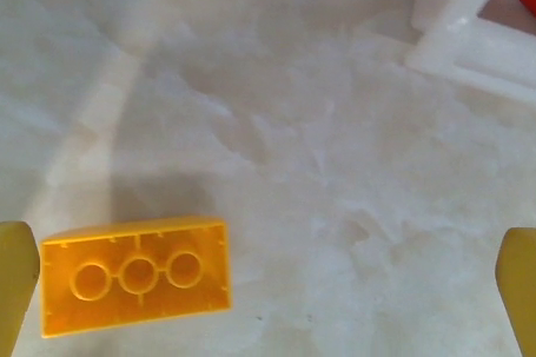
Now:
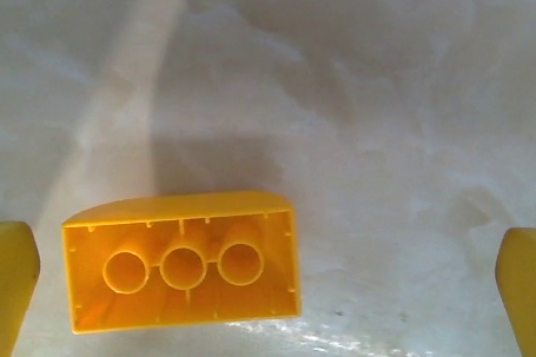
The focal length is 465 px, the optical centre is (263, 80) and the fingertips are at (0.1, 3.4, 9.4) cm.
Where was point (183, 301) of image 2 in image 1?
[136, 304]
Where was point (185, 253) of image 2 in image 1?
[140, 264]
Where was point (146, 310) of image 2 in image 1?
[107, 313]
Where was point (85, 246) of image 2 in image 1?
[58, 261]
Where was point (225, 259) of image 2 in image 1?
[173, 267]
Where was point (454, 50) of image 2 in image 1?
[339, 108]
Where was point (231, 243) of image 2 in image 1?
[177, 253]
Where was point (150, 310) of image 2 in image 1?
[110, 313]
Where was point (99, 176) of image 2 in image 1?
[63, 209]
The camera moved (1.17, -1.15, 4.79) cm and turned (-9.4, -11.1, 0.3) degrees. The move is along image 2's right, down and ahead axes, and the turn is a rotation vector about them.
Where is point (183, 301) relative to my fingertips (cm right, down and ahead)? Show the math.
Same point in image 1: (136, 304)
Lens distortion: small
Without the rotation = (136, 304) rotated by (9.4, 11.1, -0.3) degrees = (235, 211)
Shift in y = 211 − 301 = -90 px
Pixels from centre = 211 − 80 = 131 px
Depth = (focal length × move down − pixels from centre × move ahead) ÷ shift = (465 × (-1.15) − 131 × 4.79) ÷ (-90) = (-534.75 − 627.49) ÷ (-90) = -1162.24 ÷ (-90) = 12.9 cm
Right of the camera = (x − centre x) × depth ÷ focal length = (183 − 263) × 12.9 ÷ 465 = -2.2 cm
Down from the camera = (y − centre y) × depth ÷ focal length = (301 − 80) × 12.9 ÷ 465 = 6.1 cm
From the fingertips = (right, down, depth) − fingertips = (-2.2, 6.1, 12.9) − (0.1, 3.4, 9.4) = (-2.3, 2.7, 3.5) cm
Would the fingertips close on that exact spot? no
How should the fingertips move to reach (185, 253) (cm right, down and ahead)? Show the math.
Same point in image 1: (140, 264)
Lens distortion: small
Without the rotation = (140, 264) rotated by (9.4, 11.1, -0.3) degrees = (237, 177)
Shift in y = 177 − 253 = -76 px
Pixels from centre = 177 − 80 = 97 px
Depth = (focal length × move down − pixels from centre × move ahead) ÷ shift = (465 × (-1.15) − 97 × 4.79) ÷ (-76) = (-534.75 − 464.63) ÷ (-76) = -999.38 ÷ (-76) = 13.1 cm
Right of the camera = (x − centre x) × depth ÷ focal length = (185 − 263) × 13.1 ÷ 465 = -2.2 cm
Down from the camera = (y − centre y) × depth ÷ focal length = (253 − 80) × 13.1 ÷ 465 = 4.9 cm
From the fingertips = (right, down, depth) − fingertips = (-2.2, 4.9, 13.1) − (0.1, 3.4, 9.4) = (-2.3, 1.5, 3.7) cm
Would the fingertips close on that exact spot? no
